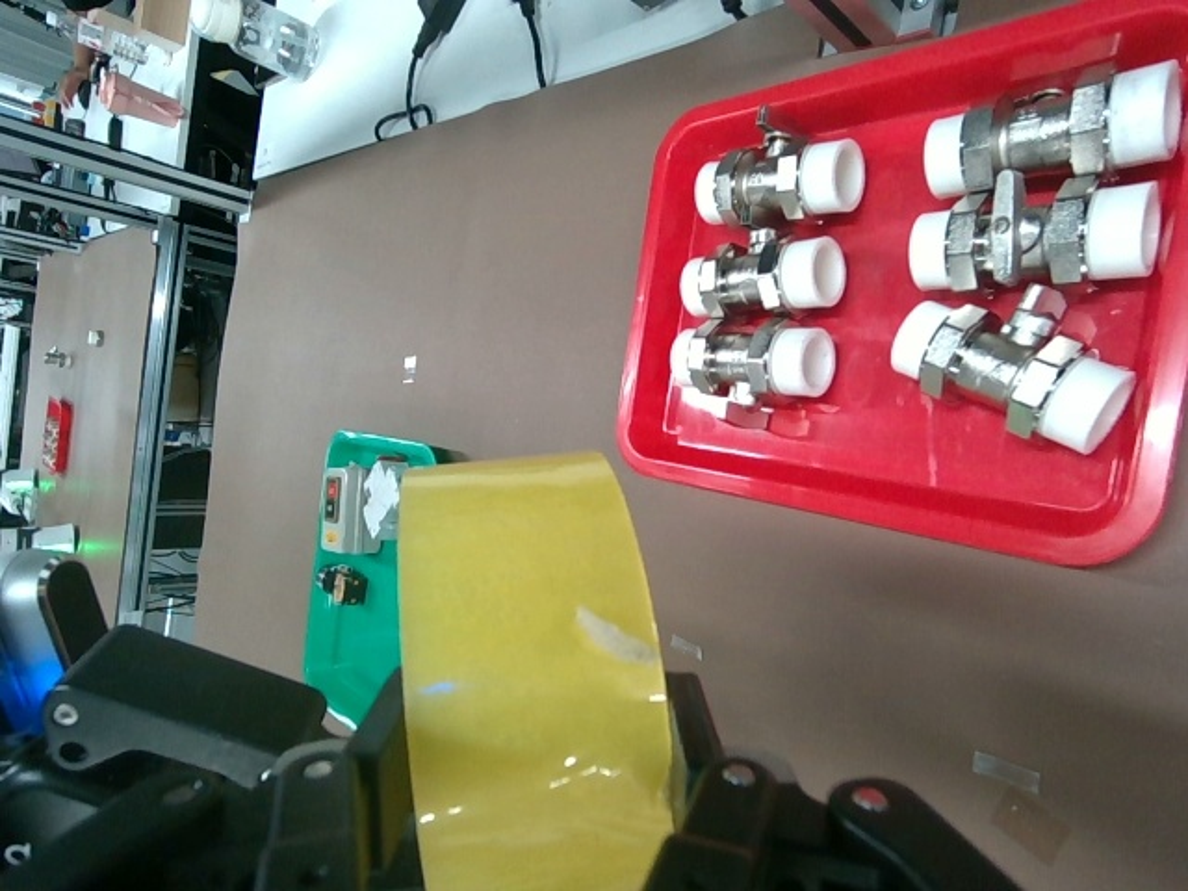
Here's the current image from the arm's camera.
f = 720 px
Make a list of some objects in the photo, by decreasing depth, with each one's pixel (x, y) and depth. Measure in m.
small red tray: [60, 414]; 2.599 m
green plastic tray: [349, 654]; 0.856 m
metal valve with white caps: [771, 275]; 0.426 m
metal valve with white caps: [789, 177]; 0.424 m
metal valve with white caps: [782, 357]; 0.421 m
red plastic tray: [877, 450]; 0.418 m
metal valve with white caps: [1047, 385]; 0.319 m
metal valve with white caps: [1088, 231]; 0.312 m
metal valve with white caps: [1127, 119]; 0.306 m

